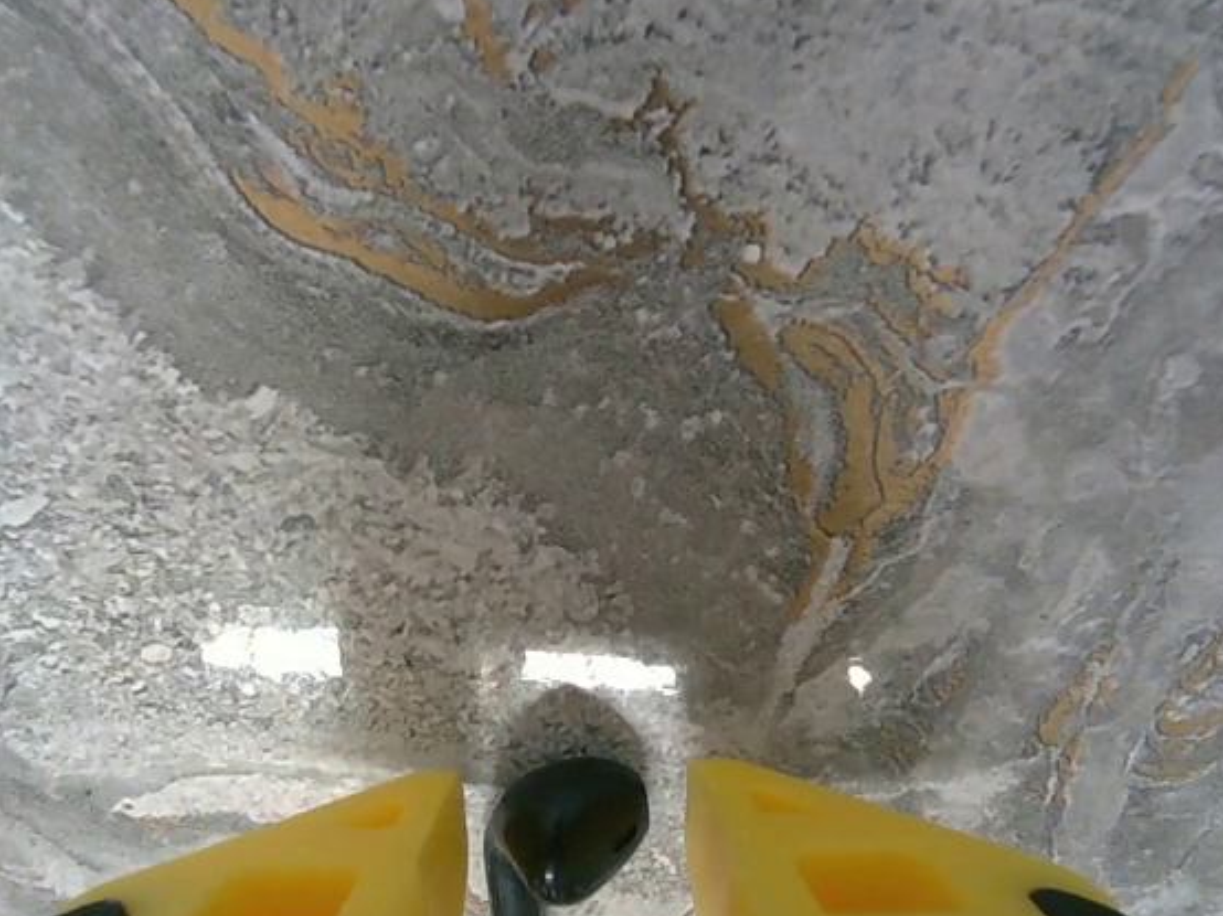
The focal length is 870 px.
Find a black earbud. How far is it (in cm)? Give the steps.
Location: (568, 828)
Edges: (495, 804), (595, 891)
Size in the image = sqrt((595 - 495)^2 + (891 - 804)^2) = 133 px
Actual size: about 1.4 cm
Depth = focal length * actual size / size in the image = 870 * 1.4 / 133 = 9.2 cm
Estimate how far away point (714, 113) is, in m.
0.07
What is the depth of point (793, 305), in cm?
7.9
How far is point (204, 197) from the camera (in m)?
0.08
